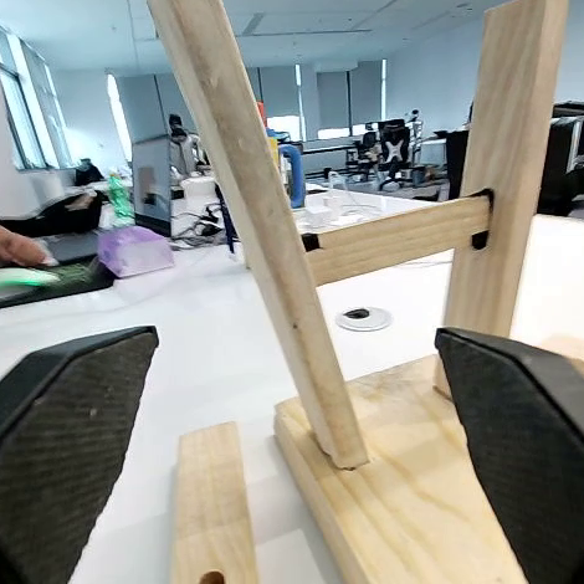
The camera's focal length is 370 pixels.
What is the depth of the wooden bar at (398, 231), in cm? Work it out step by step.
Real span ≈ 2.3 cm
Edges: (395, 215), (406, 260)
Span in pixels = √((406 − 395)² + (260 − 215)²) = 46 px
Distance = focal length × real span / span in pixels = 370 × 2.3 / 46 = 18.5 cm
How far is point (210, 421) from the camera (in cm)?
27.1
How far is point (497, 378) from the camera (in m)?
0.070
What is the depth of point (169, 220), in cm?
89.5
